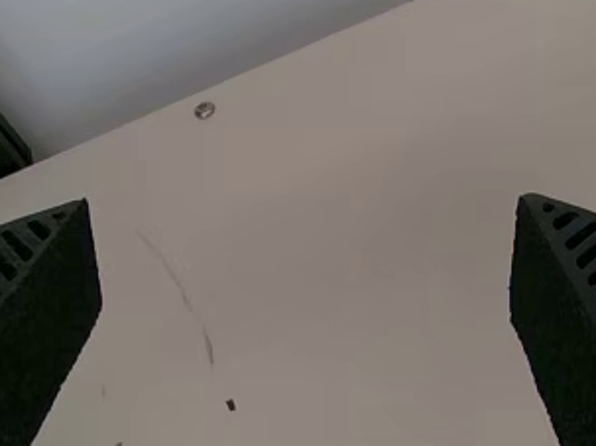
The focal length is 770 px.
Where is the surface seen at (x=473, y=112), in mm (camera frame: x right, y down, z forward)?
(104, -65, 448)

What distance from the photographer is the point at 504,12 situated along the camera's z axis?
49.1 cm

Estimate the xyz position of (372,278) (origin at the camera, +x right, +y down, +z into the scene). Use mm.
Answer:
(39, 29, 401)

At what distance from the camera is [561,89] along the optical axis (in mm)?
441

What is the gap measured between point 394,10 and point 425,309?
9.16 inches

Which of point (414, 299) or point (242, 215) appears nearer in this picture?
point (414, 299)

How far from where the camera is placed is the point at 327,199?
1.438 ft

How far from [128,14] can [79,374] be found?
0.240m

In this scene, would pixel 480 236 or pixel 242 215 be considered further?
pixel 242 215

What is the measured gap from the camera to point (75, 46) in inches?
20.43

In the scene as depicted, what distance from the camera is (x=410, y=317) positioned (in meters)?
0.382

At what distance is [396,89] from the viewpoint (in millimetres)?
475

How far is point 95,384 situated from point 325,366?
0.403 ft

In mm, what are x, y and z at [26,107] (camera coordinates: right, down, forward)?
(-186, -80, 540)

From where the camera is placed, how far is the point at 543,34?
0.470 m

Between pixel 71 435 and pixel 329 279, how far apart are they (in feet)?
0.497

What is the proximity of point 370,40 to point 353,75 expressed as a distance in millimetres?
34

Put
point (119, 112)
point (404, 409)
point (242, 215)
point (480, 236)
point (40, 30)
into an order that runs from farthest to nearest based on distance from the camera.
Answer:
point (119, 112), point (40, 30), point (242, 215), point (480, 236), point (404, 409)

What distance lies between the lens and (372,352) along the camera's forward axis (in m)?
0.377

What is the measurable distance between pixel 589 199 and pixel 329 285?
0.472ft

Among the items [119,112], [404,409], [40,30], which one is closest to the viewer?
[404,409]

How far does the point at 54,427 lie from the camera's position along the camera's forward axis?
39.9cm

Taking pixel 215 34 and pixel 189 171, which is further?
pixel 215 34
